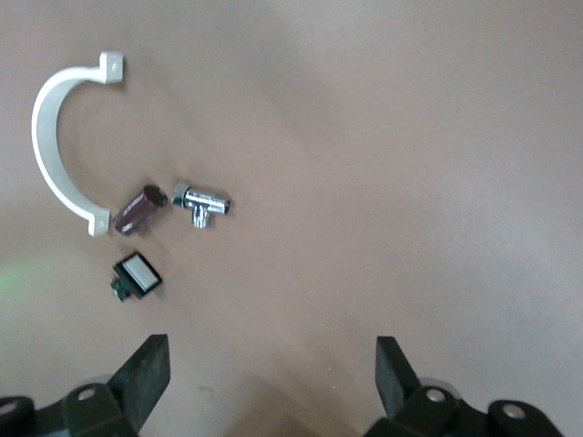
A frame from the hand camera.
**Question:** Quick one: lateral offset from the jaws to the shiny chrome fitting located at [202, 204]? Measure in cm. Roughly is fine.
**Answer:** 8 centimetres left

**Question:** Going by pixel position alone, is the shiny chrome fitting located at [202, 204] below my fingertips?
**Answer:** No

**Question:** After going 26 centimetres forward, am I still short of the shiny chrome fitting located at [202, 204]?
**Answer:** No

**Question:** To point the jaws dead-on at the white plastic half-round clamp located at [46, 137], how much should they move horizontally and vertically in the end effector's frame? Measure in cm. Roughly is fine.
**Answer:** 27 centimetres left; 14 centimetres up

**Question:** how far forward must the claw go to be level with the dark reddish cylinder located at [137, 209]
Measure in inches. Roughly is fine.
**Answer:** Roughly 9 inches

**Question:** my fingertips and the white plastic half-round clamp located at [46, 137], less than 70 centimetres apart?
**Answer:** Yes

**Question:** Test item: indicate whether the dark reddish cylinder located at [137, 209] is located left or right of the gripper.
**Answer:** Left

